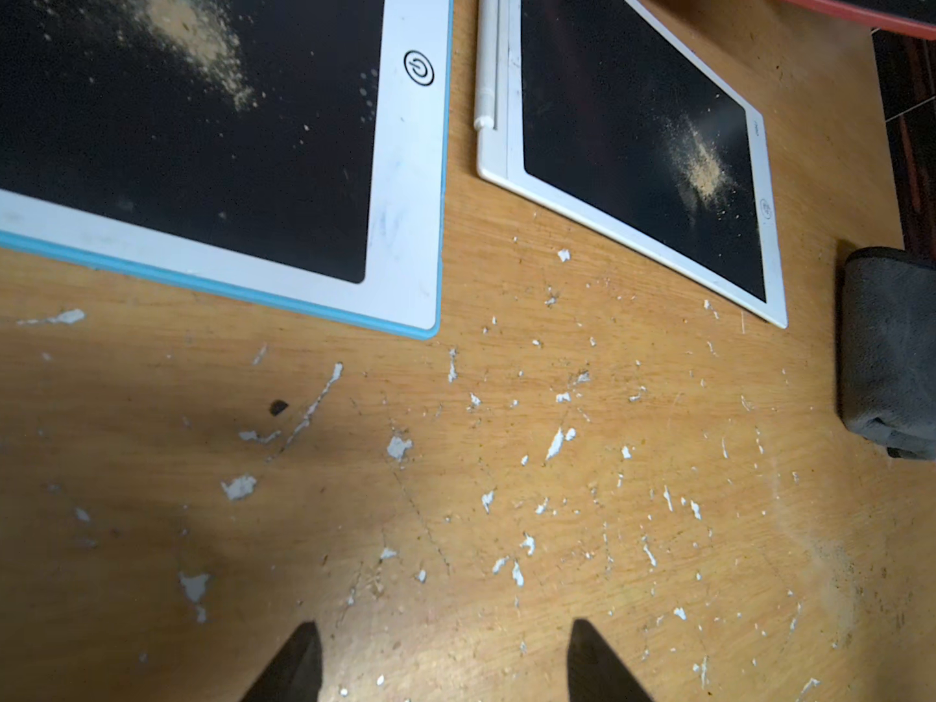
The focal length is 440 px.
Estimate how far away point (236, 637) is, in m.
0.118
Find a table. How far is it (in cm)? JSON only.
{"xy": [540, 473], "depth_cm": 17.8}
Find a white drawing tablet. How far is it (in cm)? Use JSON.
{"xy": [632, 150], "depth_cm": 23.2}
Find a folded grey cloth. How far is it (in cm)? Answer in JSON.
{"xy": [922, 351], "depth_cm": 33.5}
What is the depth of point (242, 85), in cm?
13.2
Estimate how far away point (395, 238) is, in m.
0.151
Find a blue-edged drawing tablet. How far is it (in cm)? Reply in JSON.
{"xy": [102, 133], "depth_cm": 11.2}
